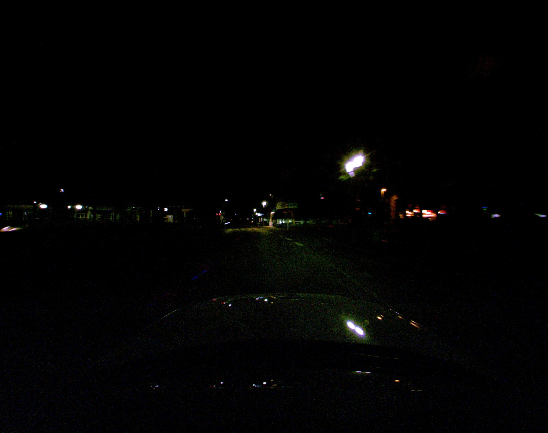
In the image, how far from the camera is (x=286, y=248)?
9.65 m

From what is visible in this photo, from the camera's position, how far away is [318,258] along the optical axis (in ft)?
23.5

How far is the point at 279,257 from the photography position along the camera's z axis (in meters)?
7.65

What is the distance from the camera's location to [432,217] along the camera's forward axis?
37509 millimetres

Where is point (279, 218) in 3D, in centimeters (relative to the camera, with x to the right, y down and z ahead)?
(31, 61, 3903)

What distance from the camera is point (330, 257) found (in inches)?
292

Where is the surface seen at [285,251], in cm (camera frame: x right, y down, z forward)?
(34, 157, 908)

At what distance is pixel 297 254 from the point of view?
26.5ft

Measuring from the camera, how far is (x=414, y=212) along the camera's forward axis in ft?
116

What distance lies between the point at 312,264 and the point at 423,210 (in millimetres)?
38295

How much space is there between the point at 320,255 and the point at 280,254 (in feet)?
5.33

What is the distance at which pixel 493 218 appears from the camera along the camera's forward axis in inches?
383

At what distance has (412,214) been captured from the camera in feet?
120

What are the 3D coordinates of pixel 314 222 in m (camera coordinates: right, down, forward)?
(6.04, 1.10, 33.92)
